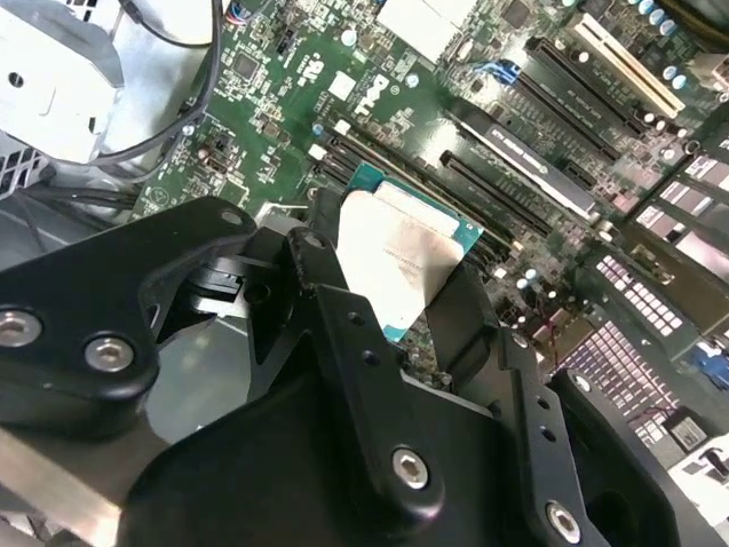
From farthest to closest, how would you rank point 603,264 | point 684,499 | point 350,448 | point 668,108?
point 603,264 > point 668,108 > point 684,499 > point 350,448

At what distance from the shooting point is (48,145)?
0.203 m

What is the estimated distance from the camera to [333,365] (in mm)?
75

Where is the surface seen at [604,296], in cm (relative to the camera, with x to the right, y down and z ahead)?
(16.7, 1.6, 31.4)

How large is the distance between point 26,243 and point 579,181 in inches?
14.22

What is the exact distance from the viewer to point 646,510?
0.086 m

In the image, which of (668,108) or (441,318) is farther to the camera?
(668,108)

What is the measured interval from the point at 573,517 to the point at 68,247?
0.299 ft

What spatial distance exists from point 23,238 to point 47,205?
3.7 cm

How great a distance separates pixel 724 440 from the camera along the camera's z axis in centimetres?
20.7

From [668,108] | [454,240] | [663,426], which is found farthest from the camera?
[668,108]

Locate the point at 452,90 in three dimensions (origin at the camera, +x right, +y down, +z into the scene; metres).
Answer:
(0.054, -0.112, 0.276)

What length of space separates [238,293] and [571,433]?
3.33 inches

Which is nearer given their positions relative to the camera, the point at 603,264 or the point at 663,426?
the point at 663,426

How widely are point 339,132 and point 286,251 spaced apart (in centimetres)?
17.9

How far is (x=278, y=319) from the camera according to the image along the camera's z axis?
106mm

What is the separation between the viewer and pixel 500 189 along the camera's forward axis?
300 mm

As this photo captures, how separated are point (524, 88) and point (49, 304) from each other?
0.899 ft

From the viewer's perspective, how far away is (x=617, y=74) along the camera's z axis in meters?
0.268

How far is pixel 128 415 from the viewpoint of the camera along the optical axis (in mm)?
60

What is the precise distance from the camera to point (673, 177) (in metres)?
0.302

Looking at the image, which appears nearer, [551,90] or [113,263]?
[113,263]

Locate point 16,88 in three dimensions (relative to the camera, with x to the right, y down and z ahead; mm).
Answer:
(-150, -79, 191)
